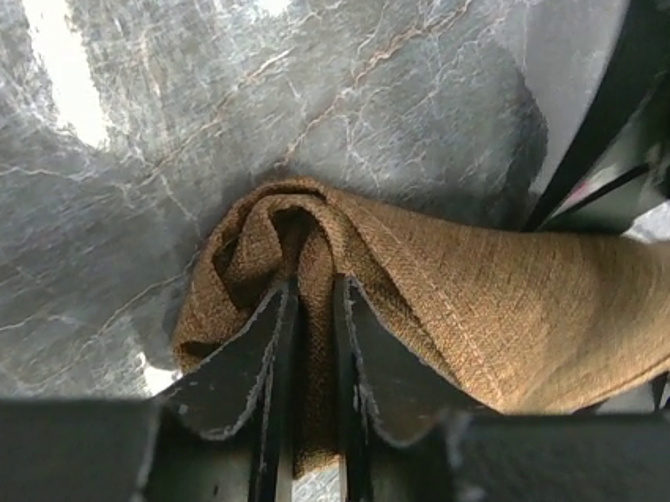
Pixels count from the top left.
For the next grasp on the brown napkin at (539, 322), shift left or shift right? Answer in a sentence. -> To reach the brown napkin at (539, 322), the hand has to go right.
What distance along the pointing axis separates the jaws from the brown napkin at (539, 322)? Answer in a sentence. -> Along the gripper's pointing direction, the brown napkin at (539, 322) lies ahead of the fingertips by 0.005 m.
